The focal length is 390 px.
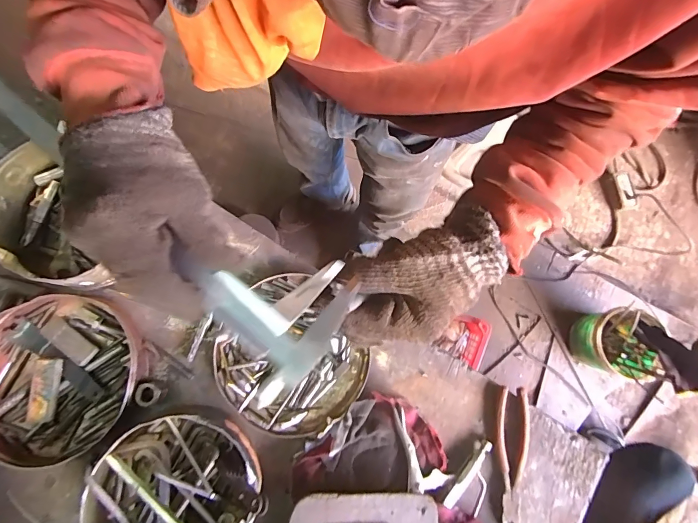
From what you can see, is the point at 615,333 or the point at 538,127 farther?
the point at 615,333

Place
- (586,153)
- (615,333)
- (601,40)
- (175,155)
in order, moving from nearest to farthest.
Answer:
(601,40) < (175,155) < (586,153) < (615,333)

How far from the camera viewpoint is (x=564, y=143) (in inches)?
11.96

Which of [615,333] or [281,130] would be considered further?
[615,333]

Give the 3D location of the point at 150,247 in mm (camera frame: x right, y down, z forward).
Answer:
(-125, -9, 240)

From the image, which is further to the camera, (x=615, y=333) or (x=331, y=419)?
(x=615, y=333)

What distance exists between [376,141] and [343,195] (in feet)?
2.22

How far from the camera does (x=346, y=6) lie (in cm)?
15.3

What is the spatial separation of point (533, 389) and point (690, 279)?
629 mm

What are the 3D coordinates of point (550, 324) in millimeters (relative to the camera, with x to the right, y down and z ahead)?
(629, 196, 1226)

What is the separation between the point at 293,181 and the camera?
1333 mm

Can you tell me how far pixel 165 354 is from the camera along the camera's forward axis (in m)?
0.52

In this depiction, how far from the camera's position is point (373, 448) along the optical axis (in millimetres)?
504

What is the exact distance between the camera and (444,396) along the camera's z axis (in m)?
0.53

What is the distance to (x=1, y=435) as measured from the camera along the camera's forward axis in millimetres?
470

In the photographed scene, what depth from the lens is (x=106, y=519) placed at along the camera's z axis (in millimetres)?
452

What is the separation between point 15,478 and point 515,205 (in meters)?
0.65

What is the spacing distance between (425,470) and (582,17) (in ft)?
1.61

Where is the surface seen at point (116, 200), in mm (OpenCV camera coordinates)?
(-138, -36, 225)

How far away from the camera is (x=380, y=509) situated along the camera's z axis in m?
0.47

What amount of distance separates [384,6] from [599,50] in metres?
0.17

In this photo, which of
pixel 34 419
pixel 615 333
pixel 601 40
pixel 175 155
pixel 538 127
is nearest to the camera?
pixel 601 40

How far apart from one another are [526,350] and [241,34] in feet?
4.01
